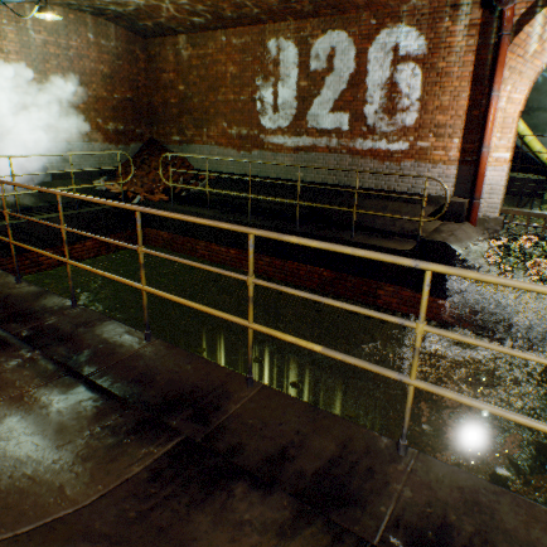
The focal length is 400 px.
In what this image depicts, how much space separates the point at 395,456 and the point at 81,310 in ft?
11.8

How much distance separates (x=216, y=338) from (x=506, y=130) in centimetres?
814

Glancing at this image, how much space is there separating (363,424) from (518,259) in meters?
4.57

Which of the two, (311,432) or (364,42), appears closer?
(311,432)

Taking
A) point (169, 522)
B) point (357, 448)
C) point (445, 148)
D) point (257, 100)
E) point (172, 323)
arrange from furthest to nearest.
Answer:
point (172, 323) > point (257, 100) > point (445, 148) > point (357, 448) > point (169, 522)

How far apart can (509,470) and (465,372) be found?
206 centimetres

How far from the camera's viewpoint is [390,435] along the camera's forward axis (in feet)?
27.7

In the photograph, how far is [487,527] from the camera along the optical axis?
2.20 m

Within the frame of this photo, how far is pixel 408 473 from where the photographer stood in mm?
2536

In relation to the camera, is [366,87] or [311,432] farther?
[366,87]

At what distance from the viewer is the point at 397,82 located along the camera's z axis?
335 inches

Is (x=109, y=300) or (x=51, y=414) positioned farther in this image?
(x=109, y=300)

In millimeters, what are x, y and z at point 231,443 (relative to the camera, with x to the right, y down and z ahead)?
(-278, 1126, 2754)

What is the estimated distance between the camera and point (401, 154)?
8883 millimetres

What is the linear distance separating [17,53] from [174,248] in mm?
5941

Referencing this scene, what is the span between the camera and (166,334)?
1190cm

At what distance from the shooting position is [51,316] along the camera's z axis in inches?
174

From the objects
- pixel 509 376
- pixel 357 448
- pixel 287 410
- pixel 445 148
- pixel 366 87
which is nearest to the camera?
pixel 357 448

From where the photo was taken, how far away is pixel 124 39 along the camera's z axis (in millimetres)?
11749

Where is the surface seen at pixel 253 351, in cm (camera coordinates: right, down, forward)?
(-47, 189, 1005)

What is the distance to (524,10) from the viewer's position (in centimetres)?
696

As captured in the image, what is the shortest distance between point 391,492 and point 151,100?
43.5ft

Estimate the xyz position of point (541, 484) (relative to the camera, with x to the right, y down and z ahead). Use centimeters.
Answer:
(473, 371, 716)
